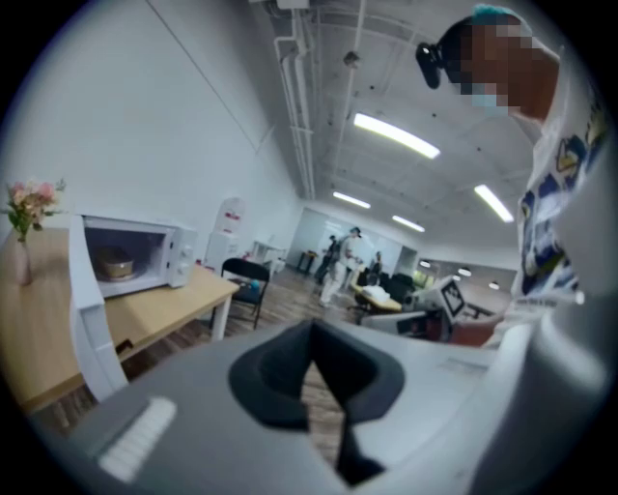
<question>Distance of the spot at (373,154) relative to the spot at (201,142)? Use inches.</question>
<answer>That's roughly 142 inches.</answer>
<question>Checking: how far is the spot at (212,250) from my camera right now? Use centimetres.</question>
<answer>Roughly 164 centimetres.</answer>
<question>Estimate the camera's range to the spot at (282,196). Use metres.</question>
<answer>3.65 metres, roughly.</answer>
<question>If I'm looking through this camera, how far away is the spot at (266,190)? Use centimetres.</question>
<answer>I'd say 274 centimetres.</answer>
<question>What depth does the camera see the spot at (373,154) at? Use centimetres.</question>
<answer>Depth: 311 centimetres.</answer>
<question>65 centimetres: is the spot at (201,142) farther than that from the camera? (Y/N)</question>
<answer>Y</answer>
